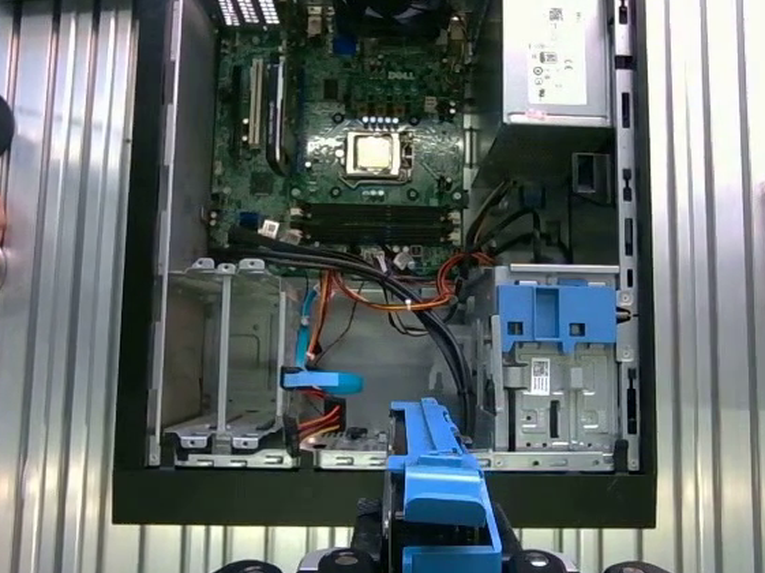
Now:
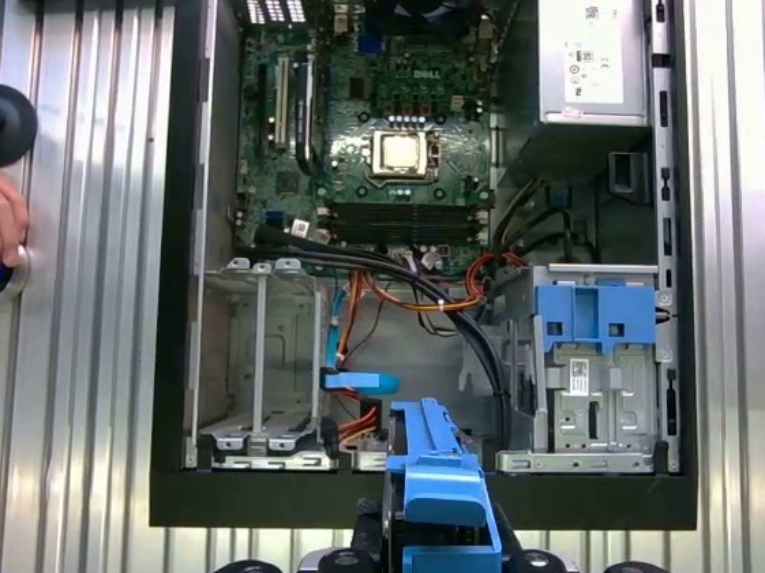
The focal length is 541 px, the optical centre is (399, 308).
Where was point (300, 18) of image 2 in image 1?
[274, 20]
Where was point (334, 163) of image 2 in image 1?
[308, 163]
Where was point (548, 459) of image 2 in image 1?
[509, 457]
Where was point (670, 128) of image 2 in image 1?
[631, 129]
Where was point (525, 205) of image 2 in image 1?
[498, 205]
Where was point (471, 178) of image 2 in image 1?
[444, 178]
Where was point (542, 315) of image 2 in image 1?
[501, 315]
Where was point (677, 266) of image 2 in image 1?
[638, 266]
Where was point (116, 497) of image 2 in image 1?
[91, 496]
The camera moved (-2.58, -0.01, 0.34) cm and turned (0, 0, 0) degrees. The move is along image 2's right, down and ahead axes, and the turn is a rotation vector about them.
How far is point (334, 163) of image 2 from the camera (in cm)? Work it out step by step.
Match in image 1: (308, 163)
Lens distortion: small
Corrected for the turn = (308, 163) rotated by (0, 0, 0) degrees = (308, 163)
Disparity in x = 308 - 334 = -26 px
Pixels from centre = 308 - 399 = -91 px
Depth = (focal length * move right - pixels from centre * move ahead) / disparity = (541 * (-2.58) - (-91) * 0.34) / (-26) = (-1395.78 - (-30.94)) / (-26) = -1364.84 / (-26) = 52.5 cm
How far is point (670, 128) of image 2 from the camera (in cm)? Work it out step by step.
Match in image 1: (631, 129)
Lens distortion: small
Corrected for the turn = (631, 129) rotated by (0, 0, 0) degrees = (631, 129)
Disparity in x = 631 - 670 = -39 px
Pixels from centre = 631 - 399 = 232 px
Depth = (focal length * move right - pixels from centre * move ahead) / disparity = (541 * (-2.58) - 232 * 0.34) / (-39) = (-1395.78 - 78.88) / (-39) = -1474.66 / (-39) = 37.8 cm
